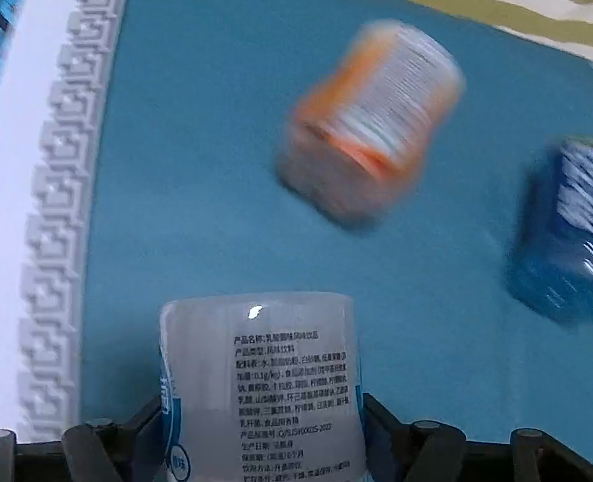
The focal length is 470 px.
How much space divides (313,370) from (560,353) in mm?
221

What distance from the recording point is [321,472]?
102 mm

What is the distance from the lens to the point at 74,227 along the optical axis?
204 mm

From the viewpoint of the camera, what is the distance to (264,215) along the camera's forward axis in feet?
0.745

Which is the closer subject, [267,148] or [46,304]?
[46,304]

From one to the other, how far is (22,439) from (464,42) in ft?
1.170

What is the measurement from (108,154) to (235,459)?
0.169m

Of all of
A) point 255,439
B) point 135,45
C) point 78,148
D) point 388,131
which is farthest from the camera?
point 135,45

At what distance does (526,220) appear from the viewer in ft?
0.875

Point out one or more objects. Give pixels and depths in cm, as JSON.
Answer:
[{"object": "white cup", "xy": [262, 415], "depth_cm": 10.1}]

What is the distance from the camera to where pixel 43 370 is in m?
0.185

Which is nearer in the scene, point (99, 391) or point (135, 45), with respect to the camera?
point (99, 391)

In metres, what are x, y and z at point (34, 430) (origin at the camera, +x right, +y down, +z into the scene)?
(-0.120, 0.084, 0.177)

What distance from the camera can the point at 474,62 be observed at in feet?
0.951

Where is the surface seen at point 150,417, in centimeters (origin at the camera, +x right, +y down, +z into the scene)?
(-3.8, 4.6, 11.2)

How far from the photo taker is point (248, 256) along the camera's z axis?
0.221m

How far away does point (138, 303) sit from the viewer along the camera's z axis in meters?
0.203
